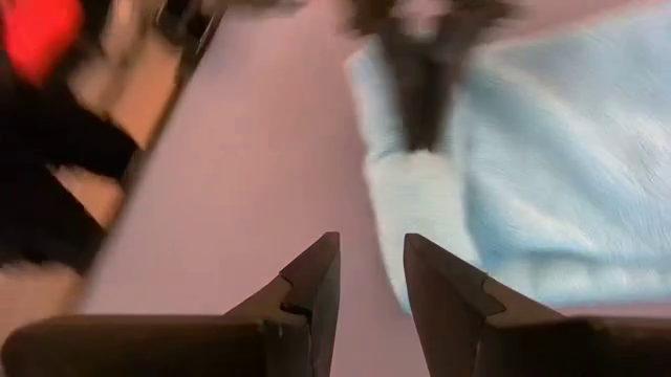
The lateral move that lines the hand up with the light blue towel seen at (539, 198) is 0.103 m right.
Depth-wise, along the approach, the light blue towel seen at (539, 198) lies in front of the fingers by 0.081 m.
